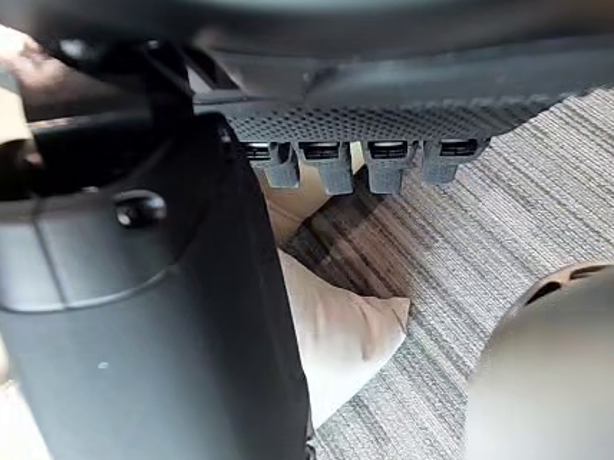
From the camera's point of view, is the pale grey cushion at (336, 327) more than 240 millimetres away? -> yes
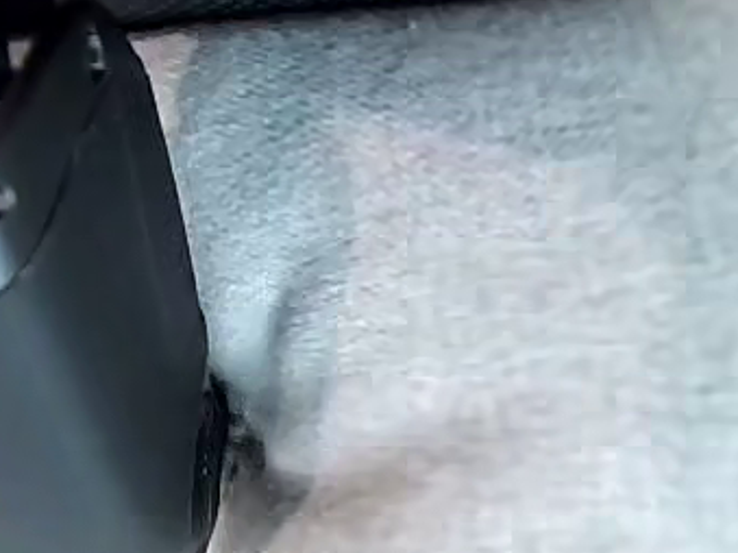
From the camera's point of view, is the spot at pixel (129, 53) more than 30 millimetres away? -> yes
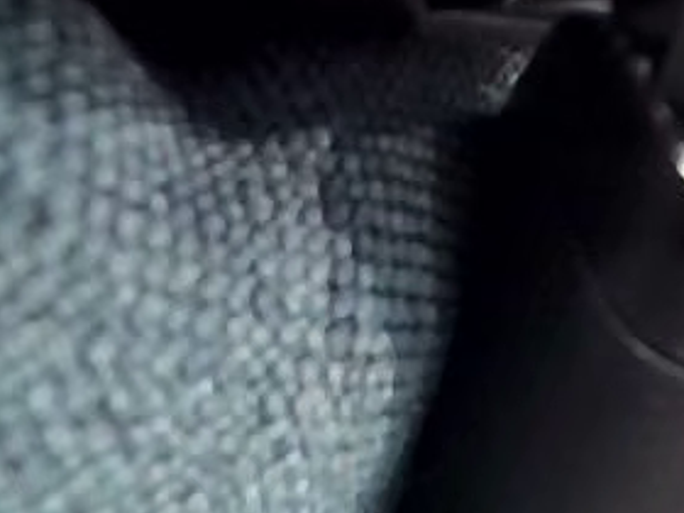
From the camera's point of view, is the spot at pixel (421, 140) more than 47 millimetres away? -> yes
